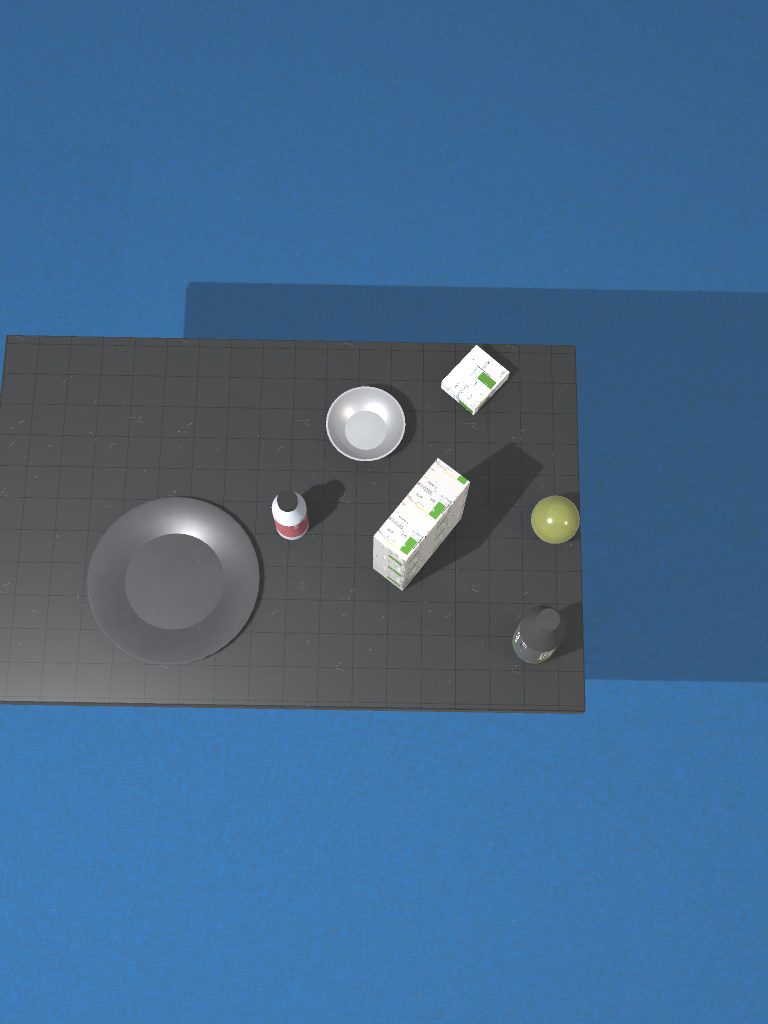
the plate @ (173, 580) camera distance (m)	2.01
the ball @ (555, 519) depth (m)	1.97
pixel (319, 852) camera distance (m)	2.81
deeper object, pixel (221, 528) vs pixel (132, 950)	pixel (132, 950)
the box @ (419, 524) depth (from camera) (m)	1.85
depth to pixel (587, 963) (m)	2.76
